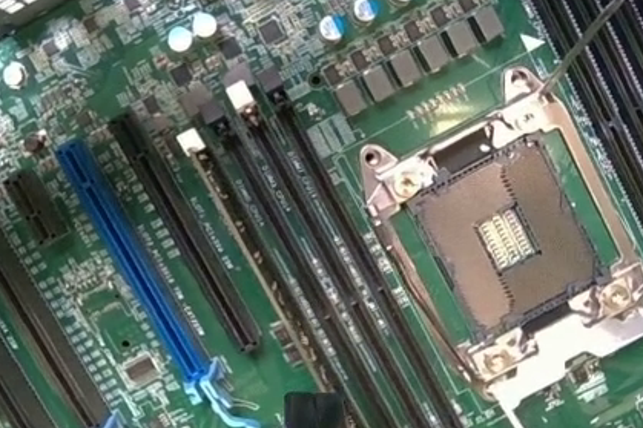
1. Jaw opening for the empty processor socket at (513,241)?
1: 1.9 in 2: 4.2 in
1: 1.9 in
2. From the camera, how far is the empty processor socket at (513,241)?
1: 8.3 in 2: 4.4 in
1: 8.3 in
